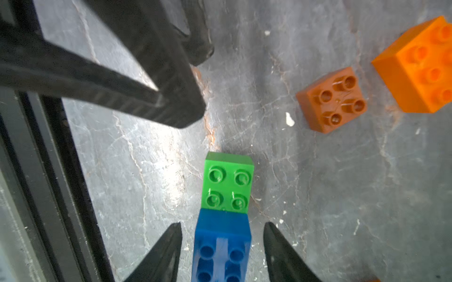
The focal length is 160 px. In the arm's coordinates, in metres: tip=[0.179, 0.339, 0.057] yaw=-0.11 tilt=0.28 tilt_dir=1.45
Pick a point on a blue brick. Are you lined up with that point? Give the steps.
Blue brick: pixel (223, 232)
Spot straight below the gripper: (222, 230)
Offset right in the picture ≈ 0.000 m
Offset up in the picture ≈ 0.005 m
Picture right, in the arm's axes = (cos(yaw), sin(yaw)) = (cos(-0.11), sin(-0.11)) = (0.994, -0.110)
Picture up, in the arm's axes = (-sin(yaw), cos(yaw)) = (0.110, 0.994)
Move = offset right × picture right + offset up × picture up = 0.000 × (0.994, -0.110) + 0.005 × (0.110, 0.994) = (0.001, 0.005) m
Goal = tip + move = (0.179, 0.339) + (0.001, 0.005) = (0.180, 0.344) m
Length of the move = √(0.001² + 0.005²) = 0.005 m
Lined up (within 0.02 m)? 0.005 < 0.02, so yes
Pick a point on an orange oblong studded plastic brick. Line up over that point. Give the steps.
Orange oblong studded plastic brick: pixel (332, 101)
Spot straight below the gripper: (222, 230)
Offset right in the picture ≈ 0.074 m
Offset up in the picture ≈ 0.073 m
Picture right, in the arm's axes = (cos(yaw), sin(yaw)) = (cos(-0.11), sin(-0.11)) = (0.994, -0.110)
Picture up, in the arm's axes = (-sin(yaw), cos(yaw)) = (0.110, 0.994)
Move = offset right × picture right + offset up × picture up = 0.074 × (0.994, -0.110) + 0.073 × (0.110, 0.994) = (0.082, 0.064) m
Goal = tip + move = (0.179, 0.339) + (0.082, 0.064) = (0.261, 0.403) m
Length of the move = √(0.082² + 0.064²) = 0.104 m
Lined up before moving (within 0.02 m)? 0.104 ≥ 0.02, so no
